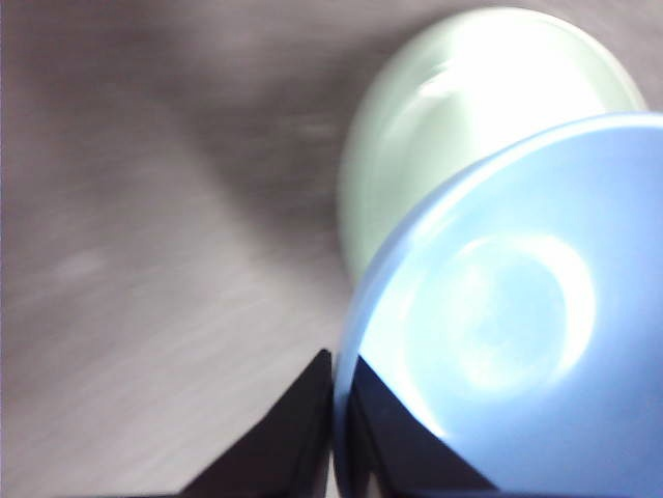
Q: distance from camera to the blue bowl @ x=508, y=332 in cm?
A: 17.1 cm
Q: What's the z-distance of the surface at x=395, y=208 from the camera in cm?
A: 24.8 cm
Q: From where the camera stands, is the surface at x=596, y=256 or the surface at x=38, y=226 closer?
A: The surface at x=596, y=256
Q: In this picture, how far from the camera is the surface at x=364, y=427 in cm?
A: 8.5 cm
